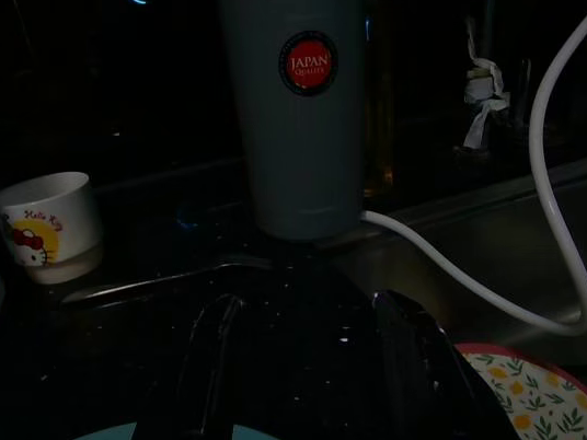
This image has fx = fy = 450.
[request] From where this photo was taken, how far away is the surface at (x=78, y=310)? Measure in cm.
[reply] The depth is 36.2 cm.
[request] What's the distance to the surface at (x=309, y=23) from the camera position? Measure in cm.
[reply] It's about 33.7 cm away.
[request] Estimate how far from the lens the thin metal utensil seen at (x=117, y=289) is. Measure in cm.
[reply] I'd estimate 37.8 cm.
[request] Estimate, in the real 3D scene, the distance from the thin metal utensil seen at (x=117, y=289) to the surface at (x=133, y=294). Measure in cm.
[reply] The distance is about 1.5 cm.
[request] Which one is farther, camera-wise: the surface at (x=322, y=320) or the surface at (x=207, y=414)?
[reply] The surface at (x=322, y=320) is farther.
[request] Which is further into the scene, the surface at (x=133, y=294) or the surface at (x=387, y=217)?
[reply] The surface at (x=387, y=217) is deeper.
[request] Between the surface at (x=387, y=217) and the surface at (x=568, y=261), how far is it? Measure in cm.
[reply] My estimate is 16.6 cm.
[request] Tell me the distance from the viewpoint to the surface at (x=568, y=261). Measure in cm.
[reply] Approximately 35.4 cm.
